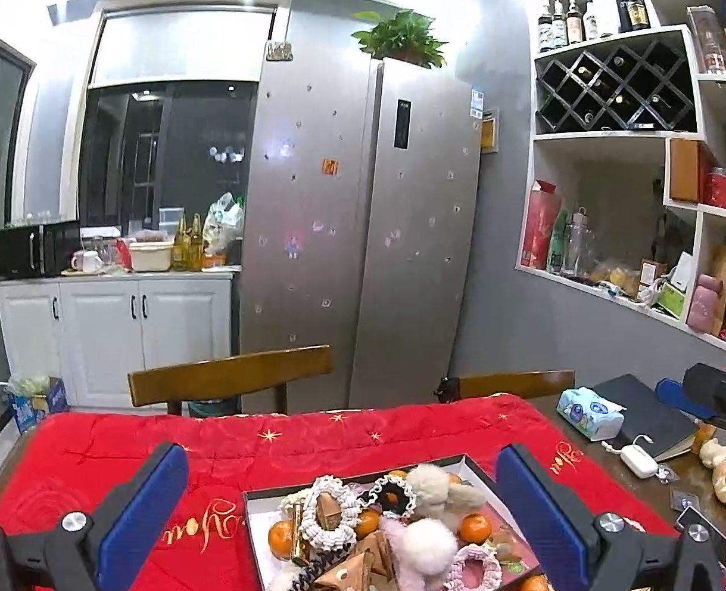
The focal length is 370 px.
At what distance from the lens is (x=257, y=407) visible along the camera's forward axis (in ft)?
4.49

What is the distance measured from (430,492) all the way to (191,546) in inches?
10.73

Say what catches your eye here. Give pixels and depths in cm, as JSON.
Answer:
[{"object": "tissue pack", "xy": [591, 411], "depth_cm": 61.7}]

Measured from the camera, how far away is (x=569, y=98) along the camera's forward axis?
1003 millimetres

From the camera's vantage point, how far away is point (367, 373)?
4.767 feet

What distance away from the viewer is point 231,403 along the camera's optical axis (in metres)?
1.51

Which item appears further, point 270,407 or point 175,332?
point 175,332

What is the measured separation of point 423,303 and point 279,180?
2.413 feet

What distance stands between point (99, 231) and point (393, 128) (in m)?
1.58

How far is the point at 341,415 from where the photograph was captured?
0.60 meters

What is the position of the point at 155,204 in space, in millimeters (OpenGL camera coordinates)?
(-1148, 544, -1772)

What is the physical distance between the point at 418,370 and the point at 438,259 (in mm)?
474

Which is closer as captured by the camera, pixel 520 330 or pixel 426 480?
pixel 426 480

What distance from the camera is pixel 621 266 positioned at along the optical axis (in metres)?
0.96

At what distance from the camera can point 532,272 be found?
122.1 cm

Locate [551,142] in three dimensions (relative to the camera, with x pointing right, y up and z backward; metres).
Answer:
(0.694, 0.576, -1.133)

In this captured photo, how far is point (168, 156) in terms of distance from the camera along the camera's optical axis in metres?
1.75

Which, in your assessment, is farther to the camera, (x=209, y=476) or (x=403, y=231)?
(x=403, y=231)
